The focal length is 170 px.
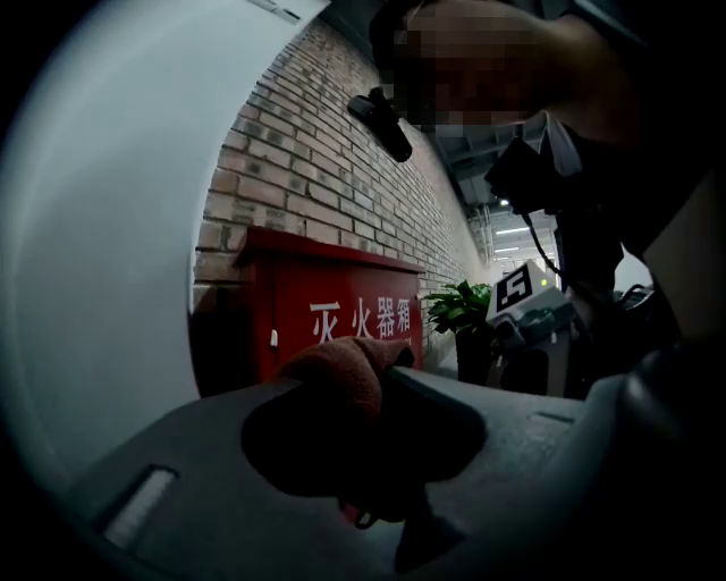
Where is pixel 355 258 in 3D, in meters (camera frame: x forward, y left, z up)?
(0.226, 0.008, 0.037)

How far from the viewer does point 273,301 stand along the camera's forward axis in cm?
15.8

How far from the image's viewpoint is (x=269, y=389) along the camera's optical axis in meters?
0.06

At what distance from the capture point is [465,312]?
64.3cm

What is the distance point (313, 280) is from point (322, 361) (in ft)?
0.41

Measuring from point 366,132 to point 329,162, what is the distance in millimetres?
428

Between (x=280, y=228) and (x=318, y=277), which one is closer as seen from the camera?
(x=318, y=277)

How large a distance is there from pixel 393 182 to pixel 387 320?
0.83 metres

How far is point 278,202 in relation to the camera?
362mm

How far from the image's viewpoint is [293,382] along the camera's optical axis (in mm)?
70

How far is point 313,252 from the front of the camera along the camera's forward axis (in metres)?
0.18

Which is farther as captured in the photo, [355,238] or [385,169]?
[385,169]

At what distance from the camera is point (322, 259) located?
0.20m

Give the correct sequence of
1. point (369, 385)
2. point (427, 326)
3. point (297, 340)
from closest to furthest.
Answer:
point (369, 385) < point (297, 340) < point (427, 326)

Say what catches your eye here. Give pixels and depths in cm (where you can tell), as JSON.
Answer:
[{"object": "bunched reddish-brown cloth", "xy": [342, 371], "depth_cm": 8.0}, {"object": "potted plant", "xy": [456, 305]}, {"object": "red fire extinguisher box", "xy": [342, 313], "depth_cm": 21.7}, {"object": "brick wall", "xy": [330, 146], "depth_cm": 49.8}]

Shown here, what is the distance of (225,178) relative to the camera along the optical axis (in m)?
0.27

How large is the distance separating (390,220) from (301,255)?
2.229 feet

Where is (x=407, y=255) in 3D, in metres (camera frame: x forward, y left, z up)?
(0.875, -0.240, 0.157)
